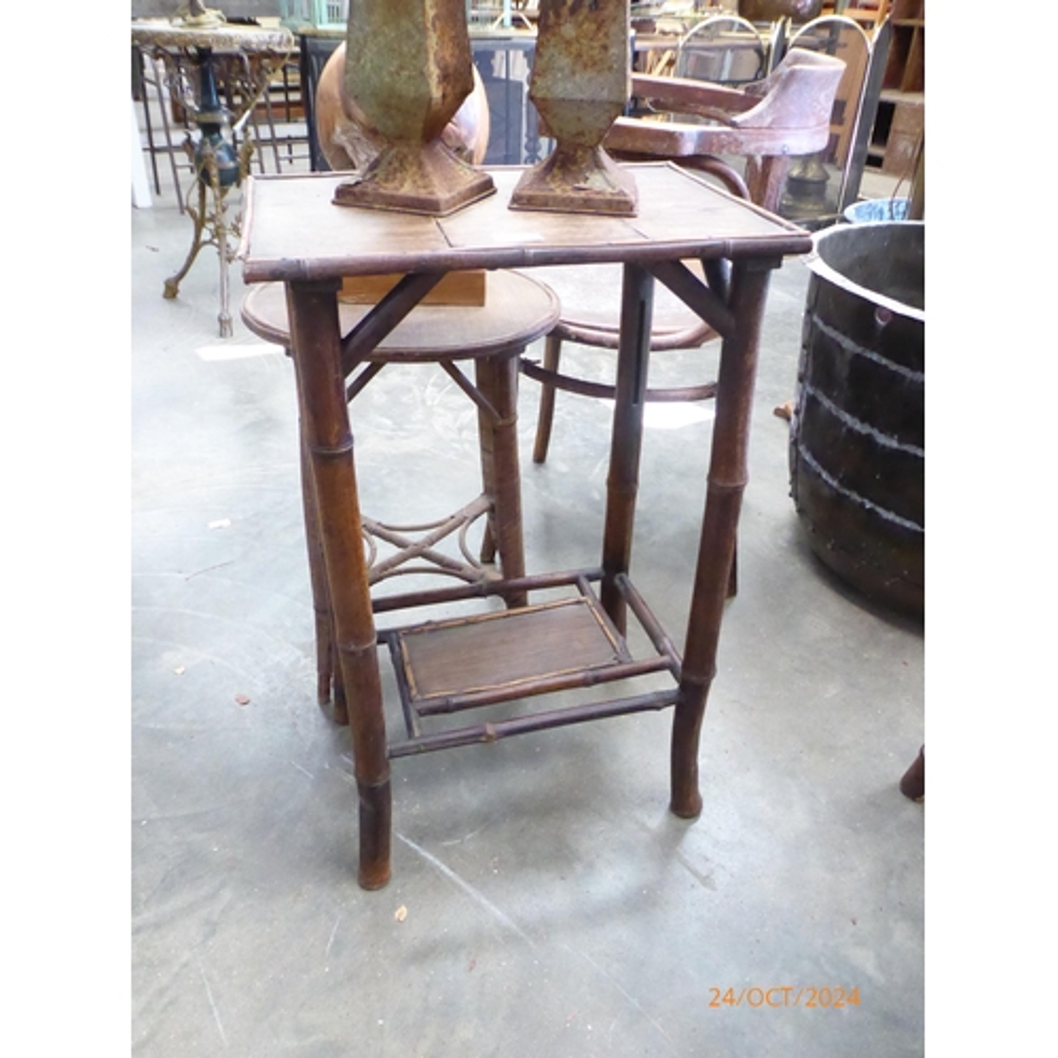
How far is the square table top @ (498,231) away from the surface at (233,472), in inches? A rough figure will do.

I'd say 44 in.

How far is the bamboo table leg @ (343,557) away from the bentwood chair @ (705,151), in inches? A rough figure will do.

I'd say 37 in.

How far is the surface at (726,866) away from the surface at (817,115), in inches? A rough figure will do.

I'd say 45 in.

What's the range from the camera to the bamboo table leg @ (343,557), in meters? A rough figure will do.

Somewhere near 1.12 m.

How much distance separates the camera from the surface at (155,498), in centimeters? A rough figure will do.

The surface at (155,498) sits about 196 cm away.

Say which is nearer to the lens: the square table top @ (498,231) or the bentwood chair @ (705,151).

Going with the square table top.

